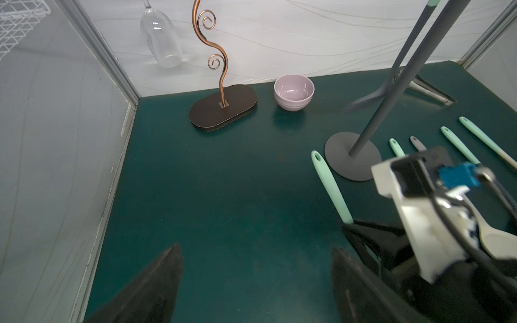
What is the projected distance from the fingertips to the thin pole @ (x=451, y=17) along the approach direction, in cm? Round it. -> 20
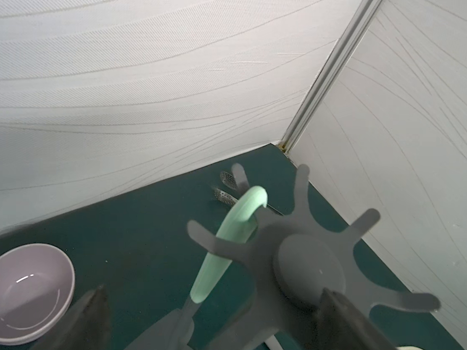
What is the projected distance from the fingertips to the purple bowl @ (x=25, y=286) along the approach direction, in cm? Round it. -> 21
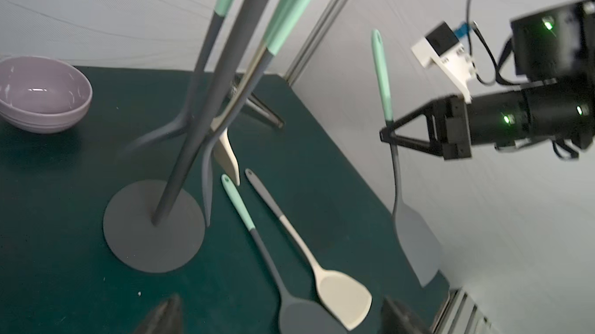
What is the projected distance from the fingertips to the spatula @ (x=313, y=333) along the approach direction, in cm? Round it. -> 20
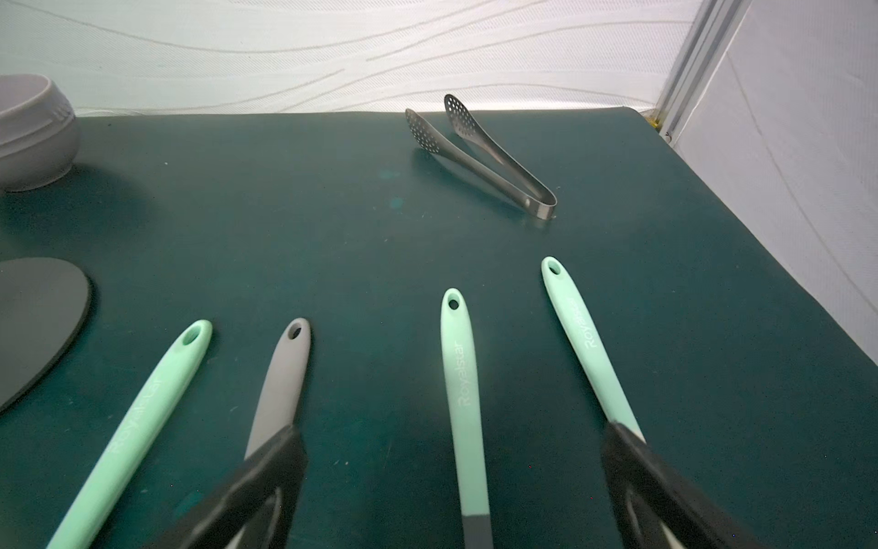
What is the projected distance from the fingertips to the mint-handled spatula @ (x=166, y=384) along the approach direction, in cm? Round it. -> 6
